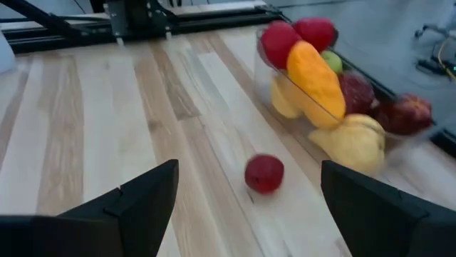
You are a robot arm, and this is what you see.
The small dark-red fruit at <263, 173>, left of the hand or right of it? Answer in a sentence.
From the hand's current position, the small dark-red fruit at <263, 173> is to the right.
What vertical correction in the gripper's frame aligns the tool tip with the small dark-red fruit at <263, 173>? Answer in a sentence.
The TCP, moving up or down in the end effector's frame to center on the small dark-red fruit at <263, 173>, needs to go 0.079 m down.
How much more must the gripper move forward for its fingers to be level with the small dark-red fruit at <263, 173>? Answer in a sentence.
For the fingertips to be even with the small dark-red fruit at <263, 173>, the arm must advance 0.127 m.
